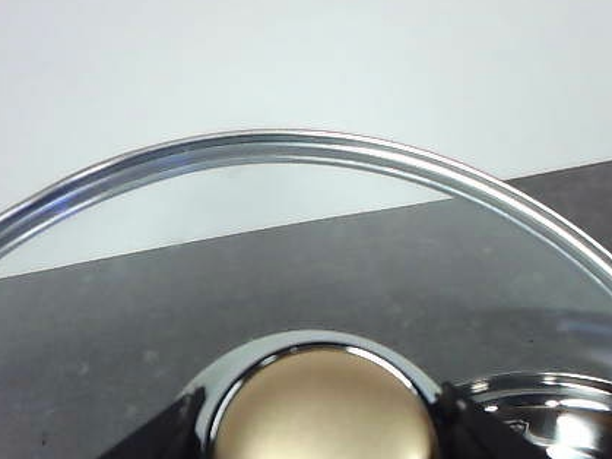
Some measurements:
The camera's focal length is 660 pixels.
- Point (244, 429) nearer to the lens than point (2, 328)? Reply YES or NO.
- YES
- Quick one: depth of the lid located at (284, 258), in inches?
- About 31.4 in from the camera.
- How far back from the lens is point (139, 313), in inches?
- I'd estimate 29.1 in.
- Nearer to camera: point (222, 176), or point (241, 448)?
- Point (241, 448) is the nearer one.
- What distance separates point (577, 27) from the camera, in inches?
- The camera is 31.5 in from point (577, 27).
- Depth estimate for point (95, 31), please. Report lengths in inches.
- Roughly 27.9 in from the viewpoint.
